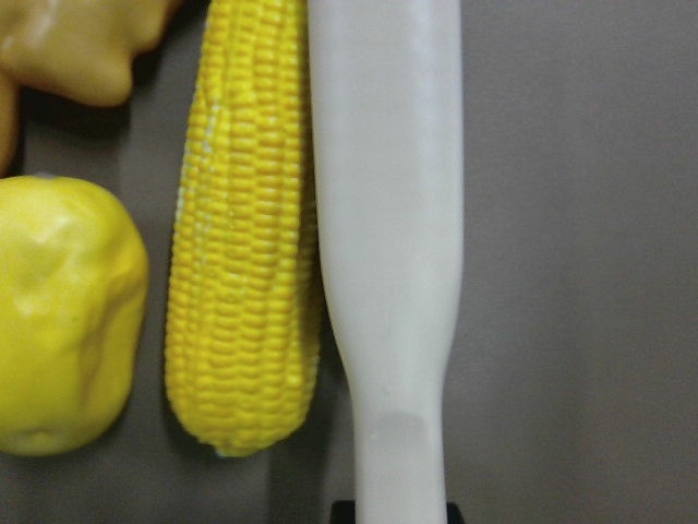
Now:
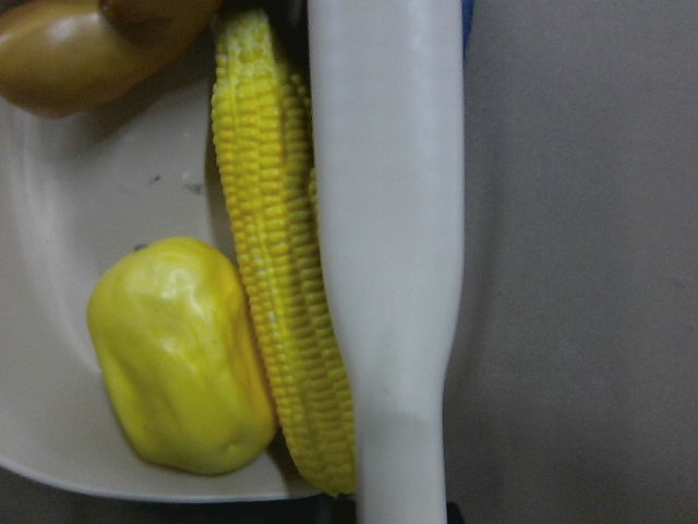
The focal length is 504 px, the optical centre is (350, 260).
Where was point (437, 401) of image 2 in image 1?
moved
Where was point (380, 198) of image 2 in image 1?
moved
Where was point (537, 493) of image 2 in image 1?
[147, 472]
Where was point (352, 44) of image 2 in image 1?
moved
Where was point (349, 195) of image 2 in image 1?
moved
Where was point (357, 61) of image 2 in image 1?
moved
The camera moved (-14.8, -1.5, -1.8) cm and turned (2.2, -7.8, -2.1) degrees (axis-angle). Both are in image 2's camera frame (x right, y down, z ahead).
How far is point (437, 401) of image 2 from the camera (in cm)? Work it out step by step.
Same point in image 1: it moved, so can't triangulate
Depth: about 13.1 cm
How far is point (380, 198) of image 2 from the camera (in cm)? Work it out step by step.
Same point in image 1: it moved, so can't triangulate
Depth: about 12.4 cm
